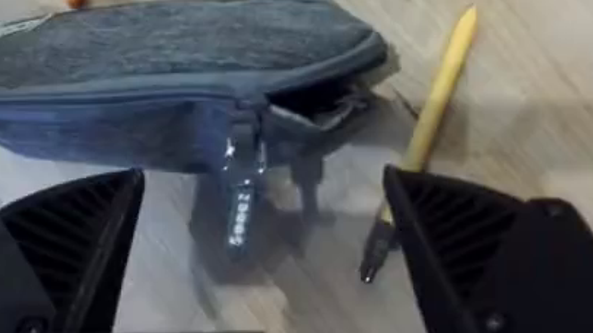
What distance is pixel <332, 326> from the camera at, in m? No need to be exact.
The camera is separated from pixel <332, 326> by 0.30 m.
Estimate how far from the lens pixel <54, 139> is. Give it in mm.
From where the picture was taken, pixel <54, 139> is about 231 mm away.
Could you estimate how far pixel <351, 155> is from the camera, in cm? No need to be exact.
Relative to the camera, pixel <351, 155> sits at a depth of 29 cm.
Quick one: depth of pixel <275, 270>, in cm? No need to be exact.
The distance from the camera to pixel <275, 270> is 30 cm.
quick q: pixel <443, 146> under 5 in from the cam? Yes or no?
no
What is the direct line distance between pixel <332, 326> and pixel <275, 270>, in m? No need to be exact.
The straight-line distance between pixel <332, 326> and pixel <275, 270> is 0.04 m.
